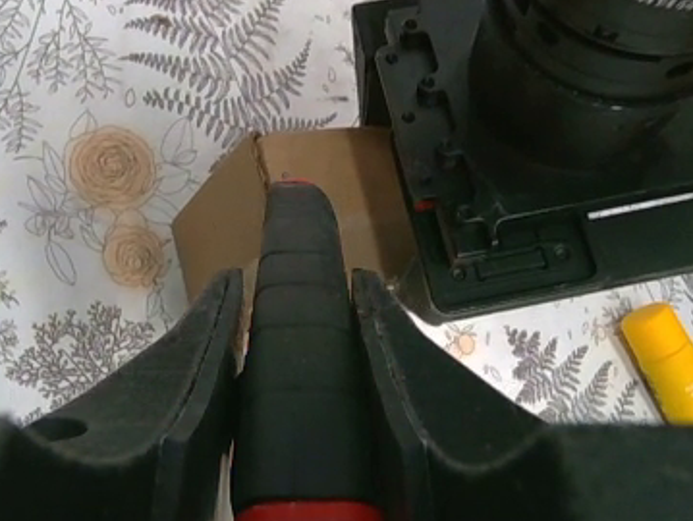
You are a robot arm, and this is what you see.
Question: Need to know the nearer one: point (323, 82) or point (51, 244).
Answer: point (51, 244)

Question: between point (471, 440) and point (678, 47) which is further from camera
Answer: point (678, 47)

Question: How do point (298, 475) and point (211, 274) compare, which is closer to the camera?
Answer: point (298, 475)

